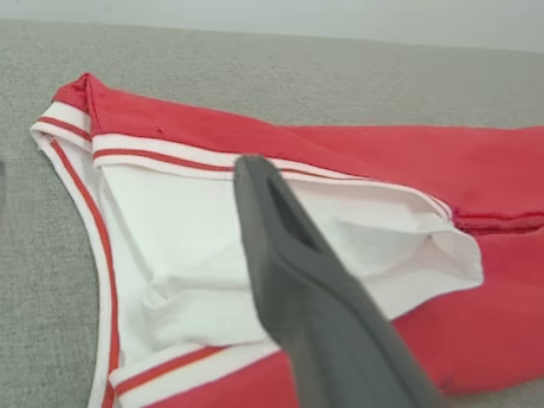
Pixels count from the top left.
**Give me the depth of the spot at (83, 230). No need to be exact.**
roughly 235 millimeters

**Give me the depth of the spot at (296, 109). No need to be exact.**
roughly 381 millimeters

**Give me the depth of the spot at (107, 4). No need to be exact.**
roughly 616 millimeters

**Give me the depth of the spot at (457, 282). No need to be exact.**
roughly 237 millimeters

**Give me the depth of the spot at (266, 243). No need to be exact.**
roughly 91 millimeters

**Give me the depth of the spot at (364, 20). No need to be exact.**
roughly 781 millimeters

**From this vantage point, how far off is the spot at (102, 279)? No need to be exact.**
roughly 215 millimeters

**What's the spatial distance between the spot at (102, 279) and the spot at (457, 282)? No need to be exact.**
roughly 126 millimeters

